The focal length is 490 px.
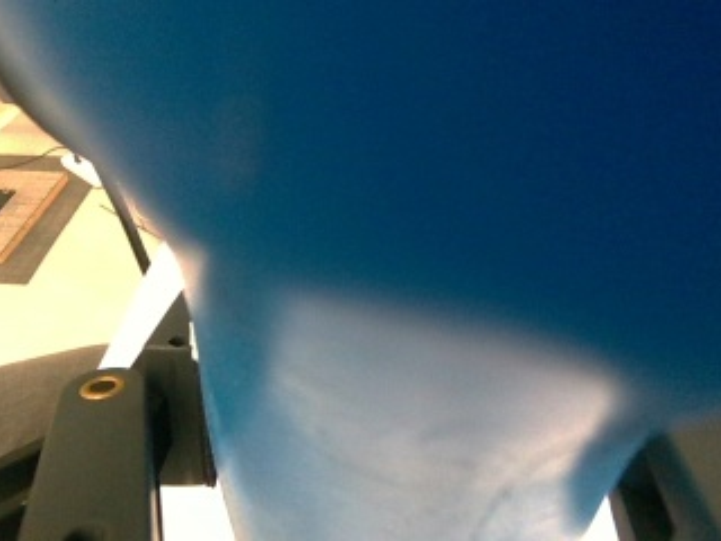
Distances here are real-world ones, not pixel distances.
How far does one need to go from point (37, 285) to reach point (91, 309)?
20.1 centimetres

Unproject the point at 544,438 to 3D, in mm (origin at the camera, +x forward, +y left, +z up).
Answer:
(65, -23, -21)

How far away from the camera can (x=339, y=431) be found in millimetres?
64

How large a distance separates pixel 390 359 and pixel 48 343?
1.295m

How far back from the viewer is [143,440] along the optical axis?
6.2 centimetres

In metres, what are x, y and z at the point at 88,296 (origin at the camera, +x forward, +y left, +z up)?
(1.212, 0.710, -0.068)

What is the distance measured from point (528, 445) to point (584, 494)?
0.019 metres

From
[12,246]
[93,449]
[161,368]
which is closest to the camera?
[93,449]

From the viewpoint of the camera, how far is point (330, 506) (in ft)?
0.242

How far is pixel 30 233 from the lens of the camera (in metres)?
1.370

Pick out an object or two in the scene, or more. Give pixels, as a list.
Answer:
- bottle [467,226]

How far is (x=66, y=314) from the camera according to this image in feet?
3.818

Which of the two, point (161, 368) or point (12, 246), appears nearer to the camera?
point (161, 368)

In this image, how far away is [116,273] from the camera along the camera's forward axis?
127.4 cm

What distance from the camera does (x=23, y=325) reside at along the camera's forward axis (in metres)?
1.135

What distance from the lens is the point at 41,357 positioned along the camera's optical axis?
1.315 feet

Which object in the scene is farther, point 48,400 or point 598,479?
point 48,400

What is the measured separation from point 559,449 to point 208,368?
4.9cm
